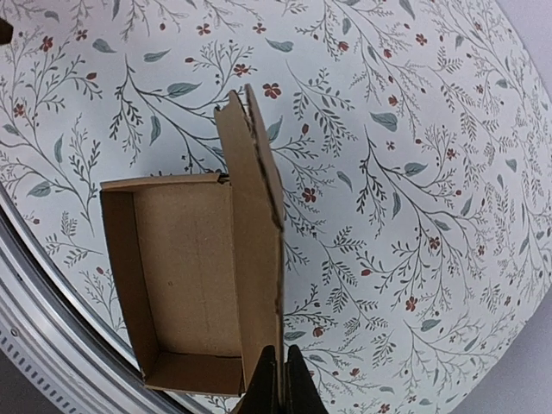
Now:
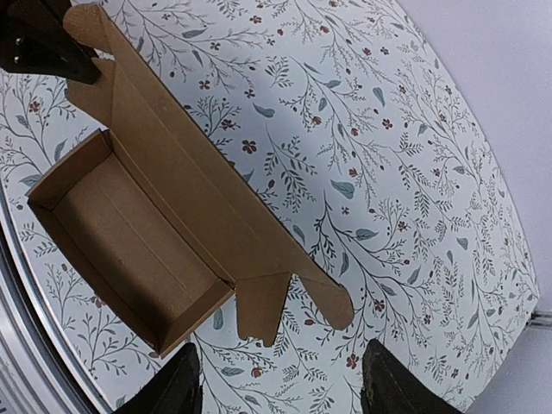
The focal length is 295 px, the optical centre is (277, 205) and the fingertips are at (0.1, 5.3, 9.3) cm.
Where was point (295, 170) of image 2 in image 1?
[329, 108]
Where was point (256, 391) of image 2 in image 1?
[320, 349]
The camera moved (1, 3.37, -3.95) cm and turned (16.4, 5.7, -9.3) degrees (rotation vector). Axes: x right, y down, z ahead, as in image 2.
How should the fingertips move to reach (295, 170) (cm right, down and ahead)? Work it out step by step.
Same point in image 1: (329, 108)
Lens distortion: too large to triangulate
Depth by eye ~ 33.1 cm
Right of the camera = (x - centre x) * depth / focal length = (295 - 277) * 33.1 / 295 = 2.0 cm
Down from the camera = (y - centre y) * depth / focal length = (170 - 205) * 33.1 / 295 = -3.9 cm
From the fingertips = (right, down, depth) - fingertips = (2.0, -3.9, 33.1) - (0.1, 5.3, 9.3) = (1.9, -9.2, 23.8) cm
Between the fingers? no
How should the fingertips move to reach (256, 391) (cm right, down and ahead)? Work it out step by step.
Same point in image 1: (320, 349)
Lens distortion: too large to triangulate
Depth by eye ~ 27.5 cm
Right of the camera ~ -2.2 cm
Down from the camera ~ 20.2 cm
From the fingertips = (right, down, depth) - fingertips = (-2.2, 20.2, 27.5) - (0.1, 5.3, 9.3) = (-2.3, 14.9, 18.2) cm
Between the fingers? no
